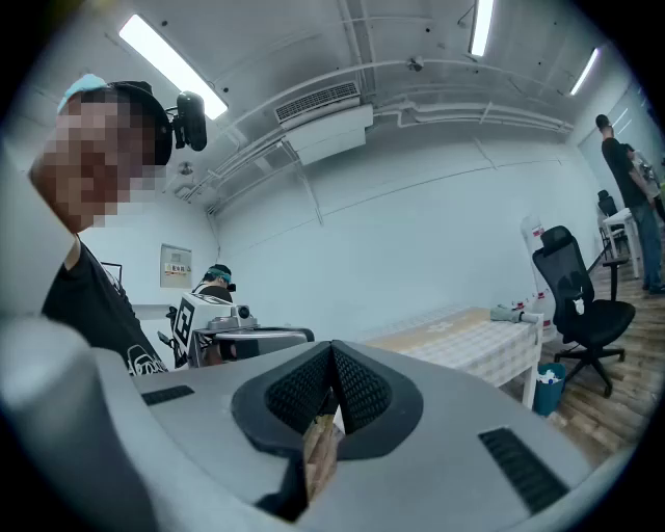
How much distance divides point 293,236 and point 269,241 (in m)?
0.353

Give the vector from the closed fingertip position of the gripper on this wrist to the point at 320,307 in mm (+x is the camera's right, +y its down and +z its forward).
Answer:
(-100, 428, 1584)

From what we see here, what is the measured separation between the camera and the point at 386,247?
1.599 m

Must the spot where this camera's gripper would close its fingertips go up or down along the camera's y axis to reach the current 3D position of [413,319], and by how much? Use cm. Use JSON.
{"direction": "down", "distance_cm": 48.6}

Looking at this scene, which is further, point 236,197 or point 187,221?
point 236,197

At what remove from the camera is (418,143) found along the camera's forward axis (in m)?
1.642

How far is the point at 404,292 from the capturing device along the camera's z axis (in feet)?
4.879

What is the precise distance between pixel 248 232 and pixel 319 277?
125.7 centimetres

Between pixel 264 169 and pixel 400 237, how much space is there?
1991 mm

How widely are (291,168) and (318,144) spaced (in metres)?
0.653

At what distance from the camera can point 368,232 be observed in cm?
166.8

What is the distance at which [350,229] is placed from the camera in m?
1.721

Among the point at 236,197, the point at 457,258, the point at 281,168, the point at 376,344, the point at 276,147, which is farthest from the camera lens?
the point at 236,197

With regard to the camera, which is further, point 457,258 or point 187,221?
point 187,221

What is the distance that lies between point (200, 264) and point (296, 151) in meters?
1.904

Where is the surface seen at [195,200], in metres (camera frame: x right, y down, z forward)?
(-1.993, -0.943, 1.810)

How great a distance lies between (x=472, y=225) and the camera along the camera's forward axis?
4.492 feet

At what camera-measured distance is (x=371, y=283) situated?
62.53 inches

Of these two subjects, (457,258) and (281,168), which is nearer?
(457,258)

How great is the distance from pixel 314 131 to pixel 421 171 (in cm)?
132.4

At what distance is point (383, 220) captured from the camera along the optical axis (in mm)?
1641

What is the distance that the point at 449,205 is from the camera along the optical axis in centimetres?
146.6

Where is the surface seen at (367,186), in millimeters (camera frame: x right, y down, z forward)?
(444, -923, 1742)

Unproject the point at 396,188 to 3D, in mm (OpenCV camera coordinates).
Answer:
(772, -875, 1650)

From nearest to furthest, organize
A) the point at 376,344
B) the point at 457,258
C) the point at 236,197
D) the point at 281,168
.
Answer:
the point at 376,344, the point at 457,258, the point at 281,168, the point at 236,197

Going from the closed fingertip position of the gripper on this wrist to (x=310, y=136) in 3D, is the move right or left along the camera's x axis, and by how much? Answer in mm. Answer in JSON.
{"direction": "left", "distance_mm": 205}

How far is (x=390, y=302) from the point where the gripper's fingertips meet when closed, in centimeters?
157.5
